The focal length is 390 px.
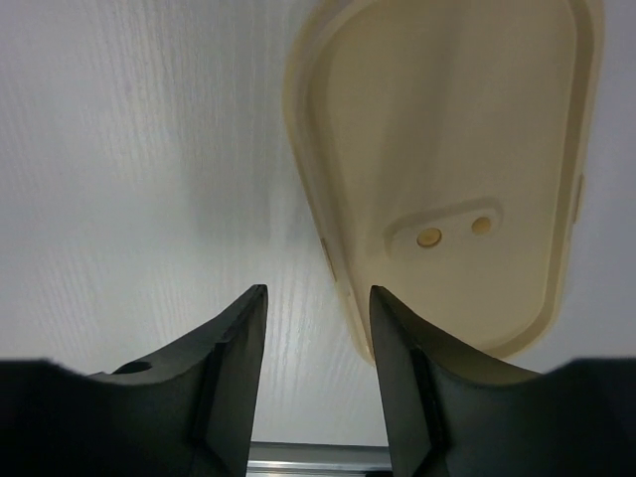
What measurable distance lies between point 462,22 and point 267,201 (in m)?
0.088

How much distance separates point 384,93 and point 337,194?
0.126 ft

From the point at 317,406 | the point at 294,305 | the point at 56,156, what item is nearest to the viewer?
the point at 56,156

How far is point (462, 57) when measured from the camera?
11.8cm

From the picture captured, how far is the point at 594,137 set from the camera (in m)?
0.139

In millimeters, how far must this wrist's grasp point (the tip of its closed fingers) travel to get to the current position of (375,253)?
31

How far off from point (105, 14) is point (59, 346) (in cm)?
16.8

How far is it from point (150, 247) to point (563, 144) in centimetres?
16.6

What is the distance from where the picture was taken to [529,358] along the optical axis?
22.0cm

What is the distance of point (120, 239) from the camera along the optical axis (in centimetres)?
16.2

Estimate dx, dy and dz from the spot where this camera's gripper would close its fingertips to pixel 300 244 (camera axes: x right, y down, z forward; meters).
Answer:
(-0.007, -0.018, 0.017)

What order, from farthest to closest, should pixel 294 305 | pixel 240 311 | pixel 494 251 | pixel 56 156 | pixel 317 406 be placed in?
pixel 317 406 > pixel 294 305 > pixel 494 251 > pixel 56 156 > pixel 240 311

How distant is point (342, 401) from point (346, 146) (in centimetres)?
17.1

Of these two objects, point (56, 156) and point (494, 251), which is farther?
point (494, 251)

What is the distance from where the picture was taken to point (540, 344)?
0.213 meters

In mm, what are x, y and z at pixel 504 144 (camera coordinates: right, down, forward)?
(64, -35, 137)

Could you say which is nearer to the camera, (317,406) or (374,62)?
(374,62)

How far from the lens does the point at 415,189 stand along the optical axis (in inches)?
5.71

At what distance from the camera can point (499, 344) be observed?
8.02 inches

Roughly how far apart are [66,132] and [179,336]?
0.109m

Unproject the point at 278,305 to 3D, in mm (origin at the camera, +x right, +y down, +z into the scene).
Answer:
(-21, 30, 188)

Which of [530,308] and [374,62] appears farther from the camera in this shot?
[530,308]

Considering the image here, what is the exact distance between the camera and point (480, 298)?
18.2 centimetres

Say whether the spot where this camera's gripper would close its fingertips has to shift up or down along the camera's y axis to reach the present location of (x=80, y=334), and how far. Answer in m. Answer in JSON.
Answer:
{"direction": "down", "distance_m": 0.027}

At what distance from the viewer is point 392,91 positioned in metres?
0.123

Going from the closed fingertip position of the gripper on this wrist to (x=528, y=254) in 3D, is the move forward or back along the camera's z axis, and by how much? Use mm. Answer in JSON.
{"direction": "forward", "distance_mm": 19}

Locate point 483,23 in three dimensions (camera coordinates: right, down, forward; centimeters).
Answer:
(4.7, -6.4, 11.3)
